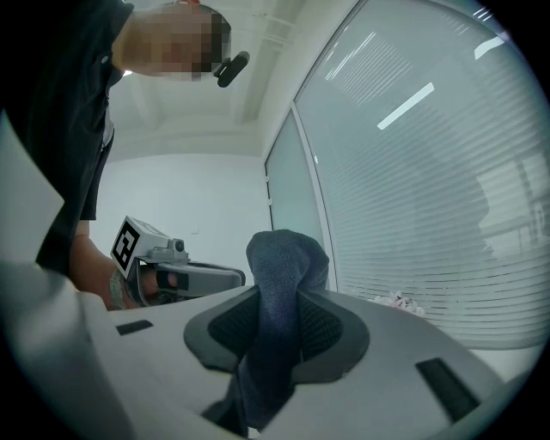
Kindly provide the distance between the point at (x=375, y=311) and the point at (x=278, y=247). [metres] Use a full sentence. The Euclidean distance from the point at (x=375, y=311) to the point at (x=278, y=247) measures 0.08 metres.
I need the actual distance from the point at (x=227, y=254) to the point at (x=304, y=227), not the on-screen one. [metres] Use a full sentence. The direct distance between the point at (x=227, y=254) and the point at (x=304, y=227) works out to 0.91 metres.
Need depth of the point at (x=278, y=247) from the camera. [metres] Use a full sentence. The point at (x=278, y=247) has a depth from the camera of 0.10 metres.
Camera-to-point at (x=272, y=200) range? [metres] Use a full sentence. From the viewpoint of this photo, the point at (x=272, y=200) is 1.51 metres away.
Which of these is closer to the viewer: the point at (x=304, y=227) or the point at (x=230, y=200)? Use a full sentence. Looking at the point at (x=304, y=227) and the point at (x=230, y=200), what sits nearer the lens is the point at (x=304, y=227).
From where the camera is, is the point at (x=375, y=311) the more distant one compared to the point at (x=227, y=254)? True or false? False.
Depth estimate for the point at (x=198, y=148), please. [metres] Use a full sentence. The point at (x=198, y=148) lies at roughly 1.56 metres from the camera.
